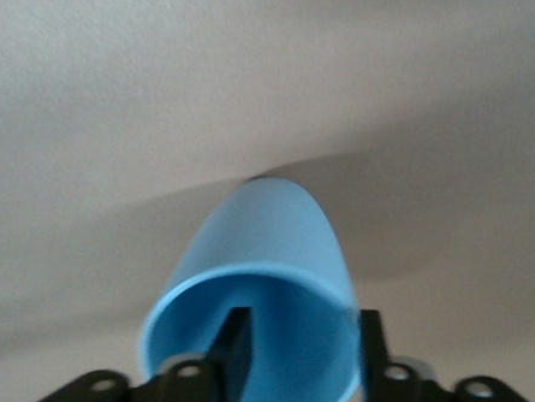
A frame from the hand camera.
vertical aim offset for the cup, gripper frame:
Up: 3.8 cm.
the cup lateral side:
Left.
